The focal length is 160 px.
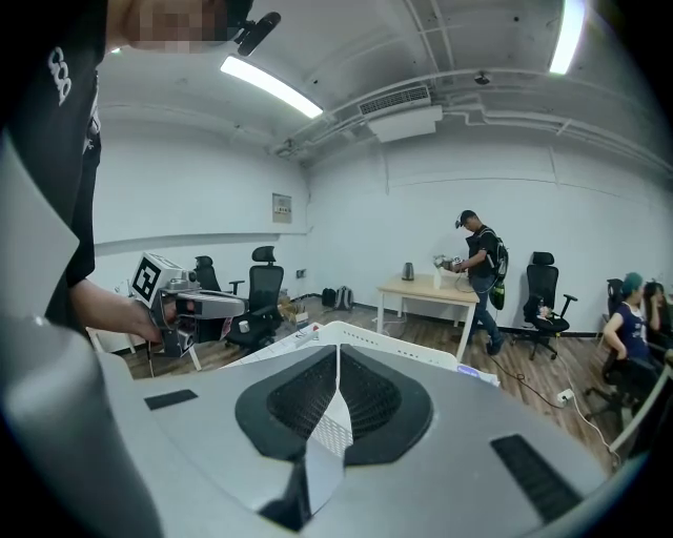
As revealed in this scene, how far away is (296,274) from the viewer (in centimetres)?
339.8

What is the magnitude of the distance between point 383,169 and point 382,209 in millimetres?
691

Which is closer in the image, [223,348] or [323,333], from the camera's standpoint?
[323,333]

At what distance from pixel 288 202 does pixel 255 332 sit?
8.517 feet

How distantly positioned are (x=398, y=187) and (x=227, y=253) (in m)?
2.912

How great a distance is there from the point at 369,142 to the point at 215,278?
3399 mm

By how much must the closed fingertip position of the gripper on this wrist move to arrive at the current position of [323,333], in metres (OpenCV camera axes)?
(-0.033, 0.138, 0.339)

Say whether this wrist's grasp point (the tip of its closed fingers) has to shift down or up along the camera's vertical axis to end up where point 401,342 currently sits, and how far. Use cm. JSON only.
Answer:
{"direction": "down", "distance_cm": 13.1}

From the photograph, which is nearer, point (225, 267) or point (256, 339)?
point (256, 339)

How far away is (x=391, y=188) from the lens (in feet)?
7.664

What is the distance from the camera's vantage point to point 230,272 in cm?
232.3

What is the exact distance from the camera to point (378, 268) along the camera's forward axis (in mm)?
2664

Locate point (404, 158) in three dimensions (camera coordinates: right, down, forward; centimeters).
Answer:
(106.8, -175.7, 213.2)

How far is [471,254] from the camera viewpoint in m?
1.427

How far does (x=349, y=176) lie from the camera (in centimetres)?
272.8

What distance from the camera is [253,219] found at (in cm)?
251.2

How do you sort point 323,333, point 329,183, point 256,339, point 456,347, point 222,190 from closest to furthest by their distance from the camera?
point 323,333 → point 256,339 → point 456,347 → point 222,190 → point 329,183

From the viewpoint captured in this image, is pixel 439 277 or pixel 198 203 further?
pixel 198 203

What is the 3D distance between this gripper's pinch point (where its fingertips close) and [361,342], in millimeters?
374

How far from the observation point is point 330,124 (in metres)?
2.021

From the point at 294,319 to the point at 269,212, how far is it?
197.9 cm

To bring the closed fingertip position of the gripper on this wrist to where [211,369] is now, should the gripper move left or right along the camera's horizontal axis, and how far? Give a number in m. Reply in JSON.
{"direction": "left", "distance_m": 1.334}

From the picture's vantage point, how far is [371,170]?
247.5cm

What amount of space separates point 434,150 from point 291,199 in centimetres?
271.8

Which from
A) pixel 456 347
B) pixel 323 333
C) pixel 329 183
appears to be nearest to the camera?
pixel 323 333

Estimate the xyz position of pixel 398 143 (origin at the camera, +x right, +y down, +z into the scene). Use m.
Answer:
(0.997, -2.053, 2.129)

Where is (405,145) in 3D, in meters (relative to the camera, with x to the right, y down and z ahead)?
(1.094, -1.976, 2.072)
